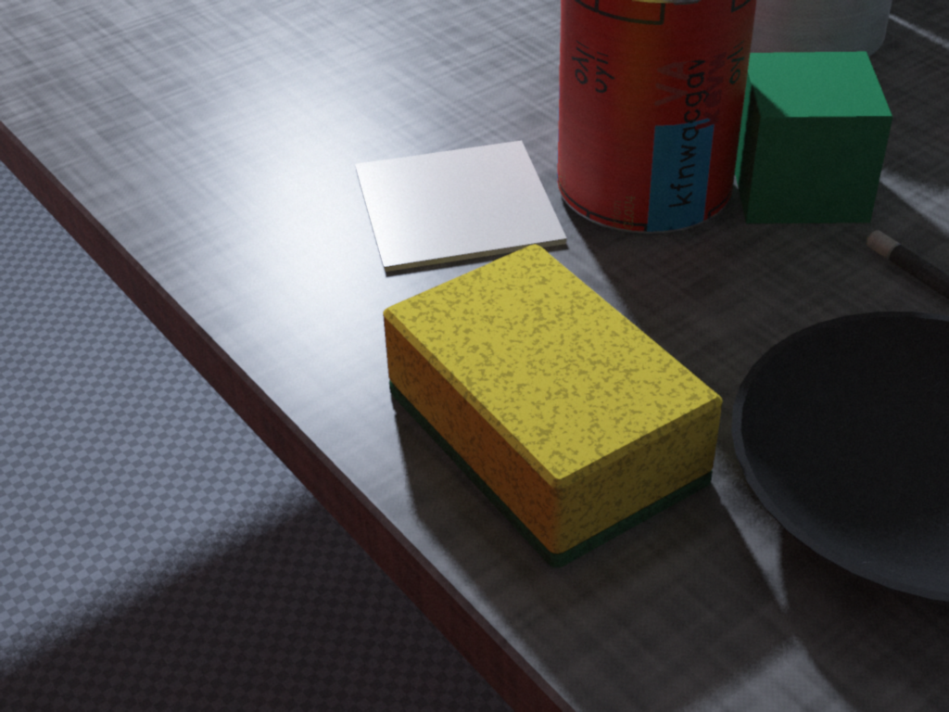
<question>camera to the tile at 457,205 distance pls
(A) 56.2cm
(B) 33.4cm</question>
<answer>(A)</answer>
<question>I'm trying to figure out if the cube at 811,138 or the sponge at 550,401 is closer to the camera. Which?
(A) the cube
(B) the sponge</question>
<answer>(B)</answer>
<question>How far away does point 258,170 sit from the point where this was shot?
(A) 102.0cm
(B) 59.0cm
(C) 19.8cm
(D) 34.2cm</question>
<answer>(B)</answer>
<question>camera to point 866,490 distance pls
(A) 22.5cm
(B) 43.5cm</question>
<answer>(B)</answer>
